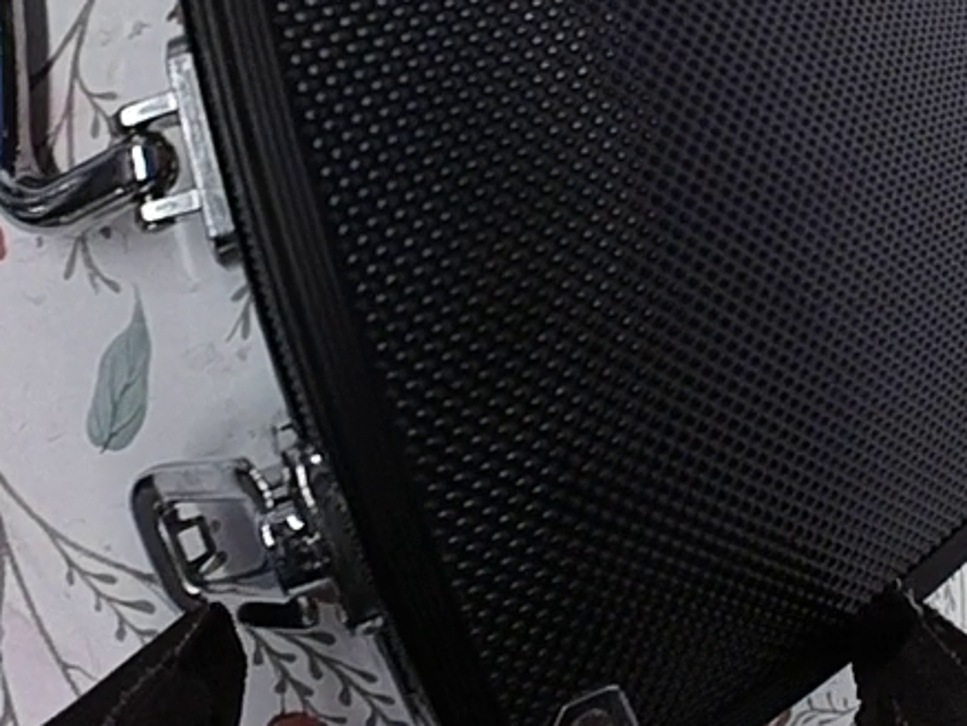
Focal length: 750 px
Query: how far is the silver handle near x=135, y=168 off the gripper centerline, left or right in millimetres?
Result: left: 59
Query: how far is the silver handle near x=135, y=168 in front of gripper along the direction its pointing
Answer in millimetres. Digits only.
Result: 31
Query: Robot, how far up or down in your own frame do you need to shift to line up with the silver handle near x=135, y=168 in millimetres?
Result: up: 58
